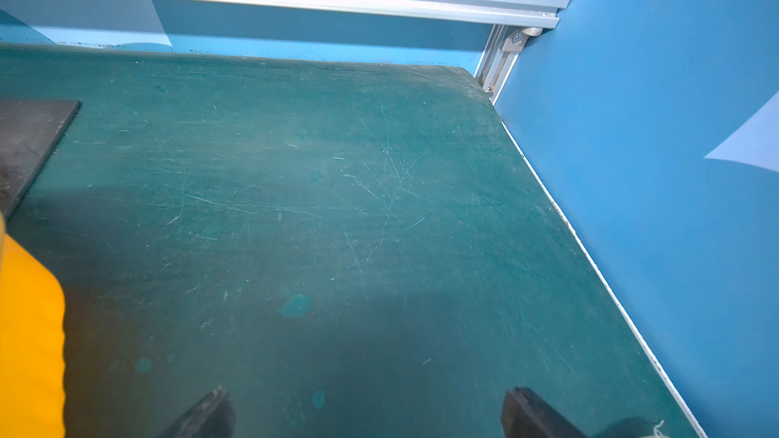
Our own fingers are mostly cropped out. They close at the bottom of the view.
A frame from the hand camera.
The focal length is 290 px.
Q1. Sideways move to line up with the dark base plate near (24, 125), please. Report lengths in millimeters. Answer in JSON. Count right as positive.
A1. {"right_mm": -288}

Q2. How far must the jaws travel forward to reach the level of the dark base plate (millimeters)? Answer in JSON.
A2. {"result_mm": 194}

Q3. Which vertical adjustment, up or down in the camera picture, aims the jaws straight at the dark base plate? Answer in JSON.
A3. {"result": "up"}

